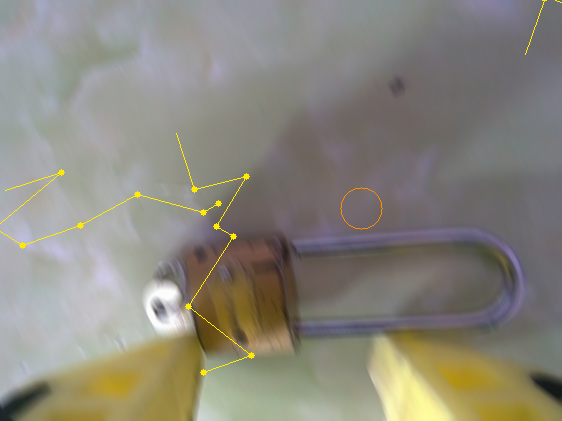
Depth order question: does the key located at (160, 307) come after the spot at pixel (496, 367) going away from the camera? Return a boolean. true
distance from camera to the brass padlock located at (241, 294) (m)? 0.08 m
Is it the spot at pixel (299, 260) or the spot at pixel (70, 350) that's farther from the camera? the spot at pixel (70, 350)
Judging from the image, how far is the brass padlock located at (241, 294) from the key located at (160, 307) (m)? 0.03 m
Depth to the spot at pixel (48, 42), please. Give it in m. 0.09 m
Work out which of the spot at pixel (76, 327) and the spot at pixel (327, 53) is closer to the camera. the spot at pixel (327, 53)
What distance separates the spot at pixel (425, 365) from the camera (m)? 0.07 m
